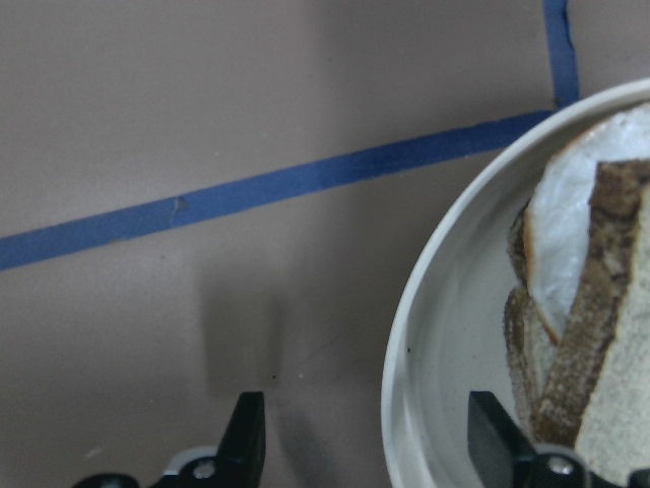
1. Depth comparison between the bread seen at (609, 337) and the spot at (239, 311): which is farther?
The spot at (239, 311) is deeper.
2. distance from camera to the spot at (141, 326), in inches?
About 6 inches from the camera.
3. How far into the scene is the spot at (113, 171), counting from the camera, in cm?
Maybe 15 centimeters.
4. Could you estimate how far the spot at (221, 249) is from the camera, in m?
About 0.16 meters from the camera.
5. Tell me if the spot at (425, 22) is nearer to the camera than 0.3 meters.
yep
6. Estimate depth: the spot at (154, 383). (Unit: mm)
Looks like 161 millimeters.
